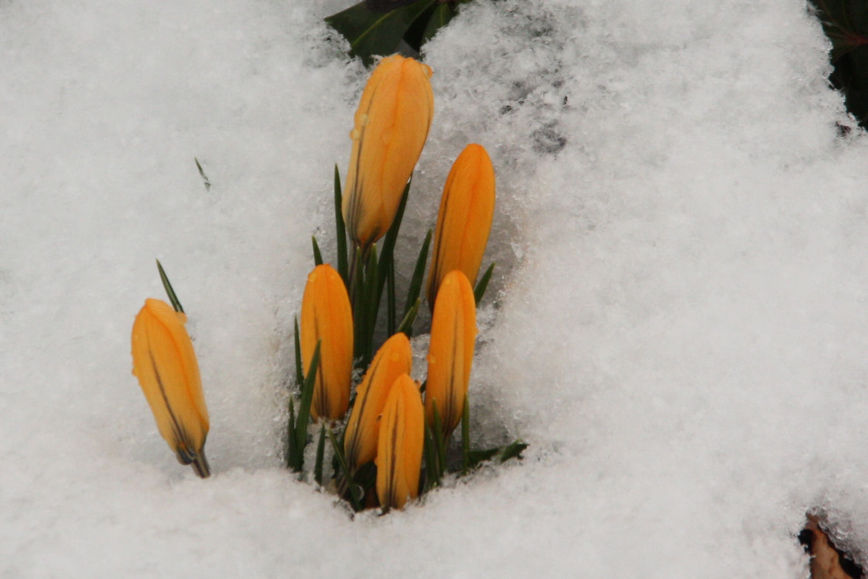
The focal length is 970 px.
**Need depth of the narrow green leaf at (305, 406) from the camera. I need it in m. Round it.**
0.19 m

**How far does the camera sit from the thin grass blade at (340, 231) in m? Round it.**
0.21 m

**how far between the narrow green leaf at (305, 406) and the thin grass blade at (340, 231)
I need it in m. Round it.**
0.04 m

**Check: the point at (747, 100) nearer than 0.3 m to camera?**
yes

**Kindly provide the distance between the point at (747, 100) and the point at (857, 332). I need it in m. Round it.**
0.06 m

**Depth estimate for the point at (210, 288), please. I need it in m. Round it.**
0.22 m

